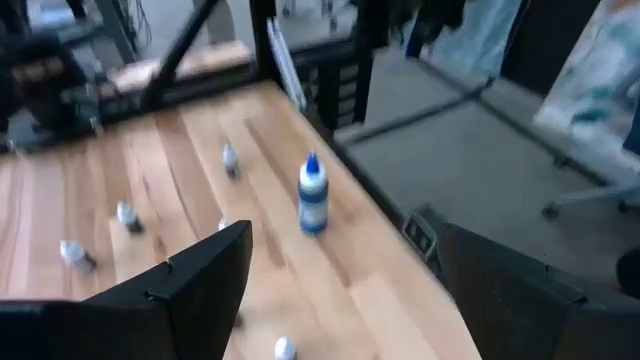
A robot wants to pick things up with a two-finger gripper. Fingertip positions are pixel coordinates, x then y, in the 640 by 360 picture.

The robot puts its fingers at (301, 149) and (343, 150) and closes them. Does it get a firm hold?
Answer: No

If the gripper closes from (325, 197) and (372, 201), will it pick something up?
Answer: No

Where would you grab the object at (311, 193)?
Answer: [[290, 181], [335, 184]]

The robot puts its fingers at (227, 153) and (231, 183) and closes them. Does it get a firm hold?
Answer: Yes

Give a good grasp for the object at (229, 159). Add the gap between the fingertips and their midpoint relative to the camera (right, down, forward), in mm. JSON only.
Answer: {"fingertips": [[218, 170], [245, 163]], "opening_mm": 37, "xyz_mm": [-127, -22, 454]}

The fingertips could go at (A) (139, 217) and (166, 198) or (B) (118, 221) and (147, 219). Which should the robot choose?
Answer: B

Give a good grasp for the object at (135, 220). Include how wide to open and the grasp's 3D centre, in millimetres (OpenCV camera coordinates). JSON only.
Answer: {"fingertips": [[116, 231], [147, 213]], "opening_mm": 39, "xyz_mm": [-236, 49, 398]}

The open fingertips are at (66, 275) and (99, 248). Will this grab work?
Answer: Yes

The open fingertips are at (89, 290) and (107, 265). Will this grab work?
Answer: No

